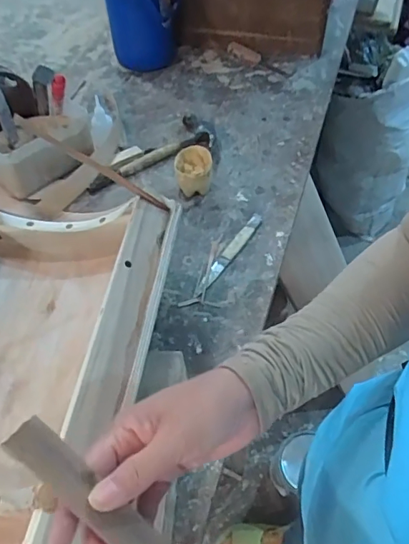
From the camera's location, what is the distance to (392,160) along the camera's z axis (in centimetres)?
166.3

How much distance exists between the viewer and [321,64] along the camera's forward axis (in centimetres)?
99.0

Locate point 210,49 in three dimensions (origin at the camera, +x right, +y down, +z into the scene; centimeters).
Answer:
(1.5, -45.5, 102.4)

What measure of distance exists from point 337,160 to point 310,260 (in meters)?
0.58

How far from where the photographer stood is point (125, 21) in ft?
3.09

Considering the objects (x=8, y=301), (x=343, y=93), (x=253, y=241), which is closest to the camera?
(x=8, y=301)

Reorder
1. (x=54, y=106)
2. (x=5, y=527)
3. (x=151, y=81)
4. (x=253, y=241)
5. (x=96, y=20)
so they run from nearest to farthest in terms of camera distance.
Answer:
(x=5, y=527)
(x=253, y=241)
(x=54, y=106)
(x=151, y=81)
(x=96, y=20)

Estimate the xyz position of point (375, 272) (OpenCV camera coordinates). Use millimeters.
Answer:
(135, 1, 373)

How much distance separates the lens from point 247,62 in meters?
1.00

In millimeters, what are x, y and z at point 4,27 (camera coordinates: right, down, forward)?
(-431, -528, 1109)

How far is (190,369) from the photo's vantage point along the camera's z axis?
22.30 inches

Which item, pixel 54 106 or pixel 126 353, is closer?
pixel 126 353

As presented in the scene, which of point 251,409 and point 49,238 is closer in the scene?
point 251,409

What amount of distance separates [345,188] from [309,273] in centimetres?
60.5

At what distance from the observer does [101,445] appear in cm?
27.7

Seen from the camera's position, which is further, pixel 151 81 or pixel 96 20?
pixel 96 20

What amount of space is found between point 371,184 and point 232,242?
1191mm

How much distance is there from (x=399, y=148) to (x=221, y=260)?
122.1cm

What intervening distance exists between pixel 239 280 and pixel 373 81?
1157 mm

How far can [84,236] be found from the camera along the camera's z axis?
64.2 centimetres

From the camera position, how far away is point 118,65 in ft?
3.33

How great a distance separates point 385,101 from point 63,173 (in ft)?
3.57

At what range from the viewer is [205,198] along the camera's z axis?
29.57 inches
